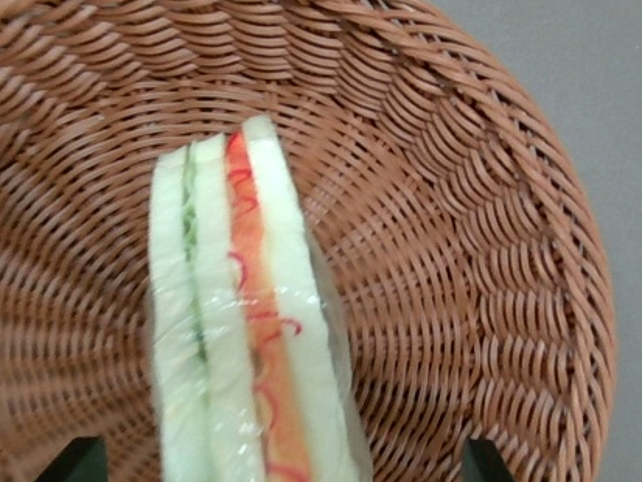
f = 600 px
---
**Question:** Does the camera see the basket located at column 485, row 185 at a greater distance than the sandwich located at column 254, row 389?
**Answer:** yes

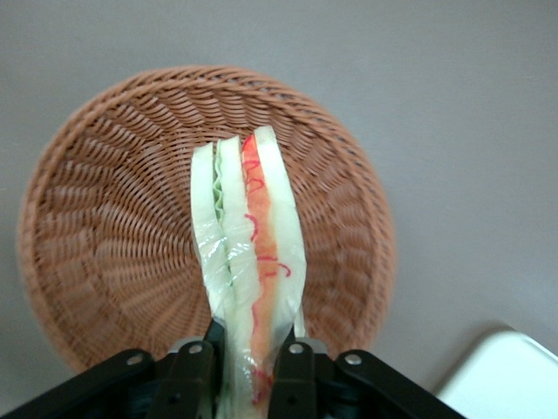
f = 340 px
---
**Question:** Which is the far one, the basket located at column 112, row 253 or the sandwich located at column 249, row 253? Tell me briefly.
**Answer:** The basket, by depth.

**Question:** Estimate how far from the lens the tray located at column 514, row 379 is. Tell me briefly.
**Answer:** It's about 33.5 cm away.

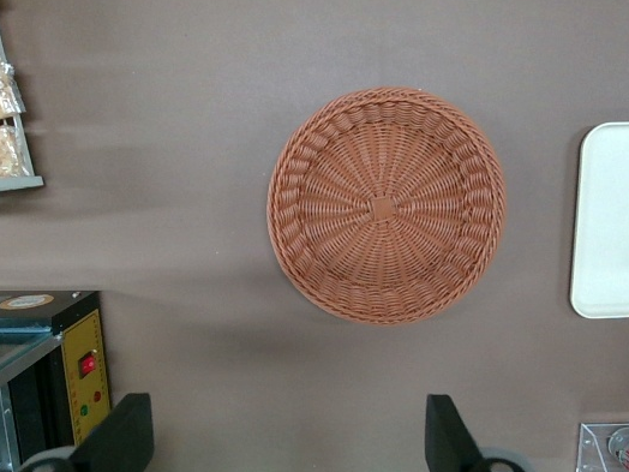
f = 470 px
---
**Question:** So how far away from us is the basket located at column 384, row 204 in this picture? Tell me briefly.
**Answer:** Close to 61.8 cm.

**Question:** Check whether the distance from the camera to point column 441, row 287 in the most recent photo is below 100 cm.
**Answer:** yes

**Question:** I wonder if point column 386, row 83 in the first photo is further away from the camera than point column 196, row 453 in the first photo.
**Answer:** yes

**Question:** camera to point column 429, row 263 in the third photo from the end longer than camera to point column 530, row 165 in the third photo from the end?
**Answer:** yes

